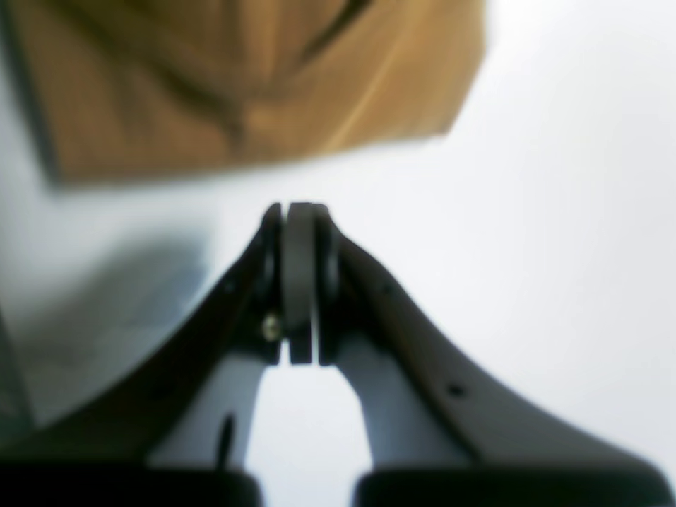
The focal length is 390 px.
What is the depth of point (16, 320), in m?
0.181
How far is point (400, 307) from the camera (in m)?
0.076
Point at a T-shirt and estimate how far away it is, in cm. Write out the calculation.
Position in the image: (241, 91)
Edge pixels: (31, 91), (467, 91)
Size in pixels = 467 − 31 = 436 px
Real size ≈ 16.0 cm
Distance = focal length × real size ÷ size in pixels = 390 × 16.0 ÷ 436 = 14.3 cm
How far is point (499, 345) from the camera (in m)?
0.199
